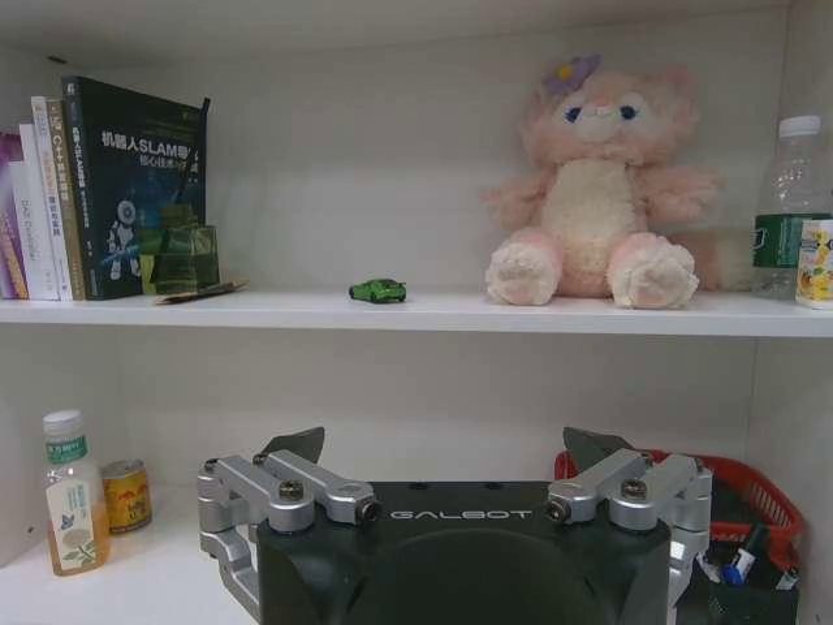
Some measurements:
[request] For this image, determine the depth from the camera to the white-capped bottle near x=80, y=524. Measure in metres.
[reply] Around 0.640 metres.
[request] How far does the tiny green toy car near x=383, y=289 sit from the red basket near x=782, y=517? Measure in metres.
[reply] ~0.511 metres
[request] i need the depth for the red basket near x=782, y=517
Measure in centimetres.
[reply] The red basket near x=782, y=517 sits about 56.4 centimetres away.
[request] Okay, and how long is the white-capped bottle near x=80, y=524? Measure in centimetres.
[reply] Maybe 20.9 centimetres.
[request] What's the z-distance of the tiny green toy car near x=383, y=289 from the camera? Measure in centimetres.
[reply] Its depth is about 54.1 centimetres.
